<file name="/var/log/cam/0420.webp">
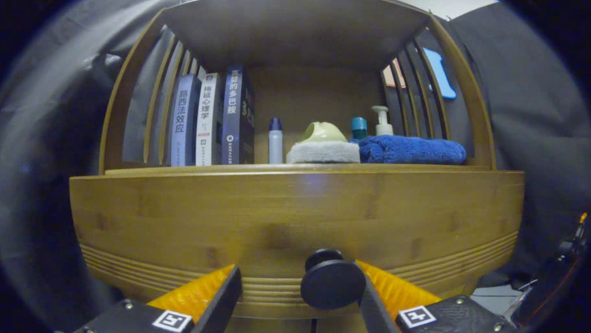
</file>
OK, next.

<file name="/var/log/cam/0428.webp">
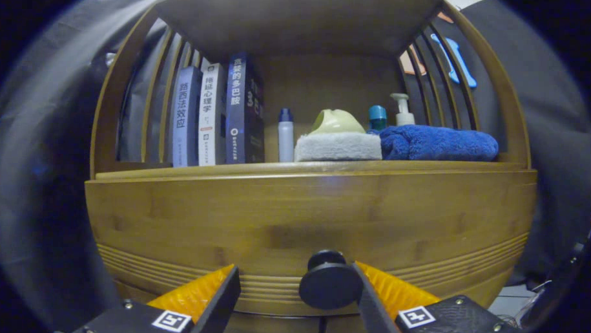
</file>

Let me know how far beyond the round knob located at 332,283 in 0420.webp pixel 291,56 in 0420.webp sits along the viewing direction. 0.411m.
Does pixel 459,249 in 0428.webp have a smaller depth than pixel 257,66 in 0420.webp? Yep.
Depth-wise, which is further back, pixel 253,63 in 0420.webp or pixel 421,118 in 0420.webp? Pixel 253,63 in 0420.webp.
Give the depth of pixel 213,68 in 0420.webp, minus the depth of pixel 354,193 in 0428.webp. 0.395m.
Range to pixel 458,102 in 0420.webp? 0.653m.
